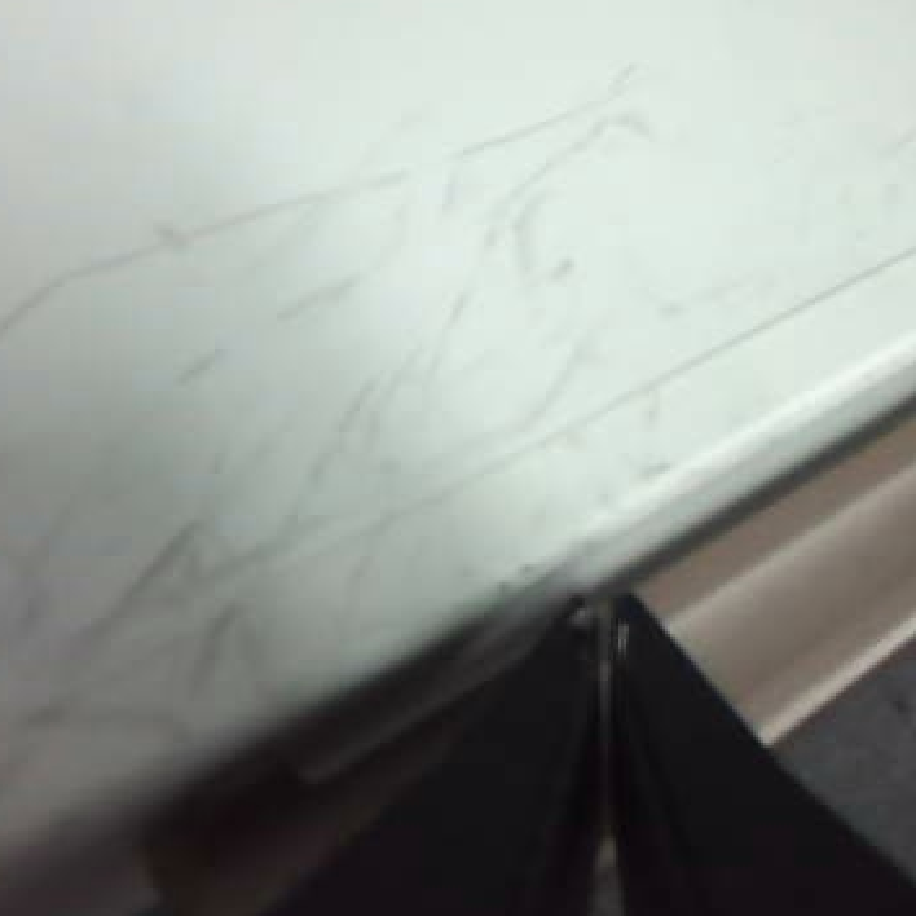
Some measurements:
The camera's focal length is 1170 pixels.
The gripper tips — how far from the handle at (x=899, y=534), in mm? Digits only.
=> 46
